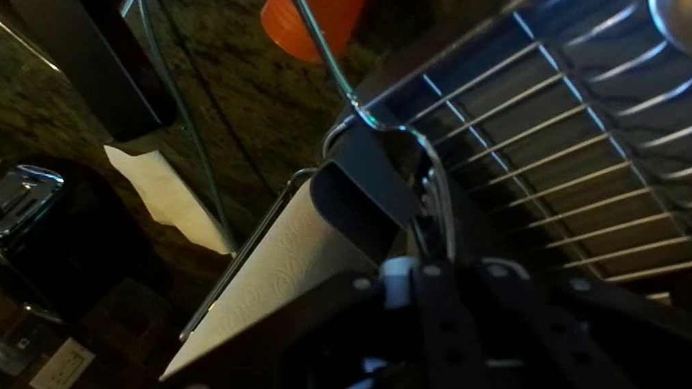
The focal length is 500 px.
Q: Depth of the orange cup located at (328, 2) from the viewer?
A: Around 38.0 cm
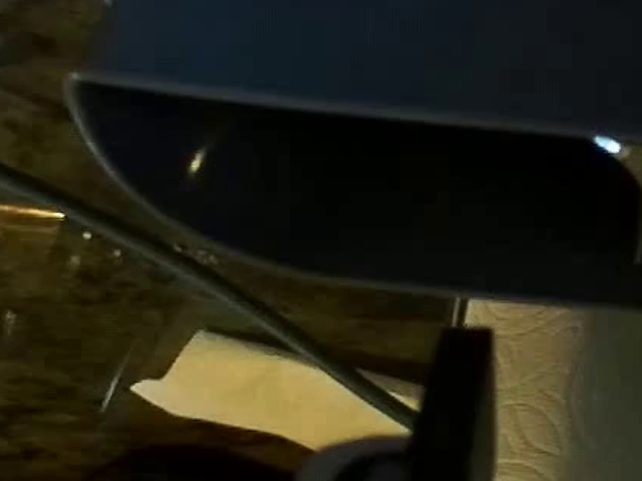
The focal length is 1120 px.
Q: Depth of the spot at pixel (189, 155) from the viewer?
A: Around 23.1 cm
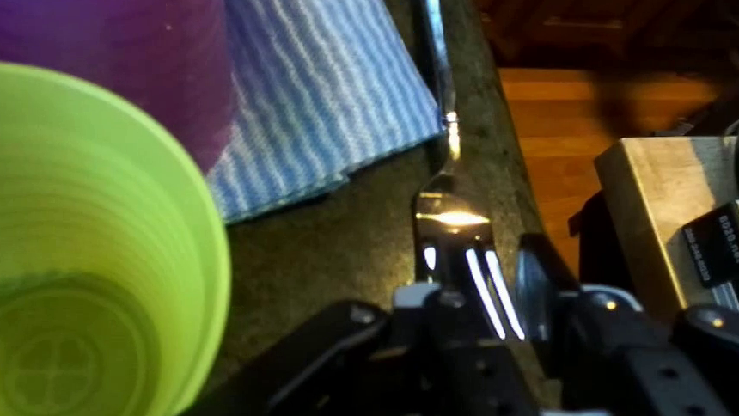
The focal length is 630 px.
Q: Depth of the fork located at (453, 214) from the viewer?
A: Around 22.5 cm
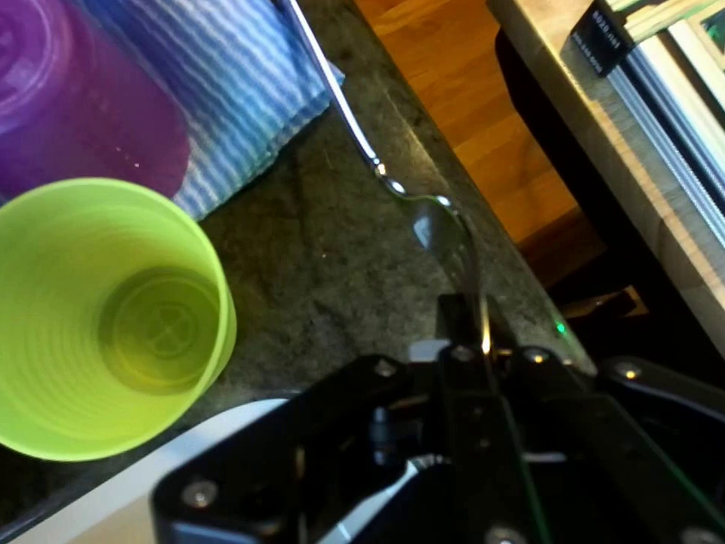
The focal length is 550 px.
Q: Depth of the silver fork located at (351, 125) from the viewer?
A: Around 25.1 cm
